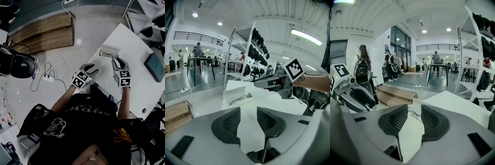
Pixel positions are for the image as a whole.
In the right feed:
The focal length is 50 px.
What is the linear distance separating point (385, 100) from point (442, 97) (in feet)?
5.18

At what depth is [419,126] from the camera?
0.16 m

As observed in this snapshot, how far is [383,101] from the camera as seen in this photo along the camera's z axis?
134.2 cm

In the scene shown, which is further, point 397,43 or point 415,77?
point 397,43

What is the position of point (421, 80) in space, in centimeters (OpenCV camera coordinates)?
(40.3, -9.9, 228.9)

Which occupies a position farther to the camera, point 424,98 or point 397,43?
point 397,43

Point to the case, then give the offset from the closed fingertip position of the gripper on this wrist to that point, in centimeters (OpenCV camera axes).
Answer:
(414,106), offset (1.6, 9.4, 17.0)

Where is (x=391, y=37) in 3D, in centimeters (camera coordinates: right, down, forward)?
(-167.2, -353.4, 292.4)

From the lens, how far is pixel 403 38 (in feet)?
13.23

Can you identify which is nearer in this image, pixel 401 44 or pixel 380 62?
pixel 380 62

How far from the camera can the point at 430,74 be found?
7.812ft

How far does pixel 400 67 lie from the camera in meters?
3.79

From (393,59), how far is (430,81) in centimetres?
211.6

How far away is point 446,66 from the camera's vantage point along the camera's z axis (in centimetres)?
130.2

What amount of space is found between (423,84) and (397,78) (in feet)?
5.61

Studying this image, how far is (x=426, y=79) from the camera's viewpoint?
2386 millimetres

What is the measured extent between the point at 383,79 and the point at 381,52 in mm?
1578

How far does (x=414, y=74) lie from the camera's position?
379.8 cm
